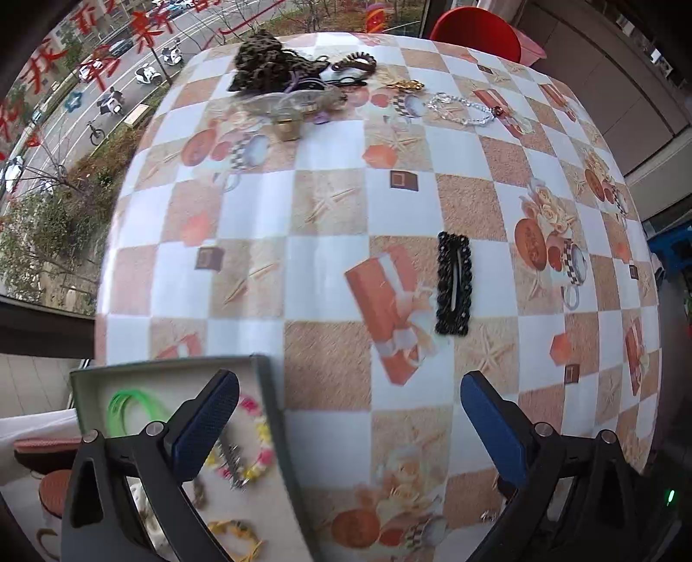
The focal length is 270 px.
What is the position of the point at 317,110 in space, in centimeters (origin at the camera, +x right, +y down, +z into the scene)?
(-3.3, -19.2, 22.7)

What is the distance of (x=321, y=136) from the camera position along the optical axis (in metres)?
0.23

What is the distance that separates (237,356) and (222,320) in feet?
0.17

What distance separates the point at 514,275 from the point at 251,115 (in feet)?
1.02

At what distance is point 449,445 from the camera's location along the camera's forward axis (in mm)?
177

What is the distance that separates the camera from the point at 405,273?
0.661ft

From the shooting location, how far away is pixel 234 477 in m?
0.16

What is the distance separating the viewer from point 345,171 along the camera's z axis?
0.713ft

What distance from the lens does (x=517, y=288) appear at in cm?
20.1

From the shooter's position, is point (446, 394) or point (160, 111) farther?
point (160, 111)

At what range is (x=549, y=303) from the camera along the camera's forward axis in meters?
0.20

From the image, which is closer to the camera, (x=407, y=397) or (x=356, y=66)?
(x=407, y=397)

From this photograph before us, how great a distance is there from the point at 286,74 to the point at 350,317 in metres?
0.28

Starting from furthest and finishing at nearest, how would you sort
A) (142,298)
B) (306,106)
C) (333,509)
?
1. (306,106)
2. (142,298)
3. (333,509)

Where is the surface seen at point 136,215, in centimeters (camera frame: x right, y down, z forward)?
(-22.0, -8.3, 20.2)

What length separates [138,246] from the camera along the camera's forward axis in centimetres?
19.7

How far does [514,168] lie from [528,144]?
0.07m

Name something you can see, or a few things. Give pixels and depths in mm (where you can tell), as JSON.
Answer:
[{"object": "green bangle", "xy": [121, 402]}, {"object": "pink-and-yellow bead bracelet", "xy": [259, 445]}, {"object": "shallow green-rimmed tray", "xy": [264, 381], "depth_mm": 161}, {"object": "silver chain", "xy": [462, 108]}, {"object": "red chair", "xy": [480, 30]}, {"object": "black beaded hair clip", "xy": [453, 289], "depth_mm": 193}]
